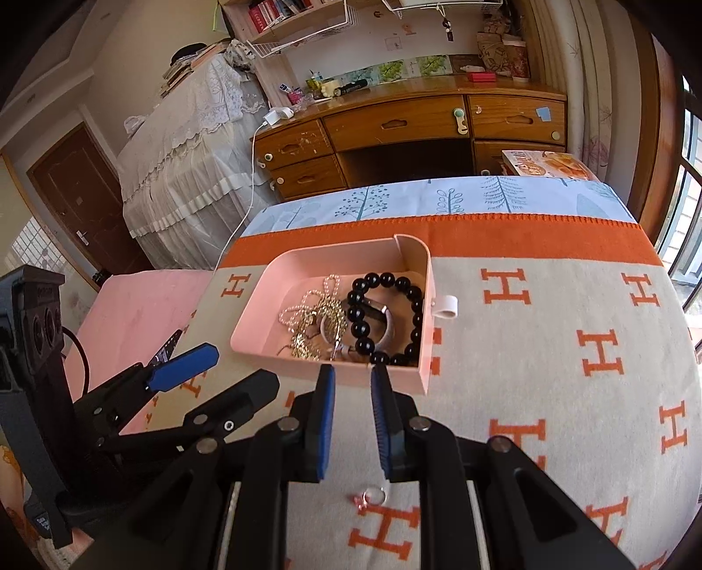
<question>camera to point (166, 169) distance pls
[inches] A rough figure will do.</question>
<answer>It's about 43 in away.</answer>
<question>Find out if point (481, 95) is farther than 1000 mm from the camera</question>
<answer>nope</answer>
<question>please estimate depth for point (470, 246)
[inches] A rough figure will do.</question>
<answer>It's roughly 11 in from the lens.</answer>
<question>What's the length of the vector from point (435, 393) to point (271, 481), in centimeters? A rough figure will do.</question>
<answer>approx 16 cm</answer>
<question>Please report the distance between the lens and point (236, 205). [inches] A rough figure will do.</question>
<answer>Point (236, 205) sits about 44 in away.</answer>
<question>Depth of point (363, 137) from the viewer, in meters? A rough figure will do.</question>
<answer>Its depth is about 0.81 m.</answer>
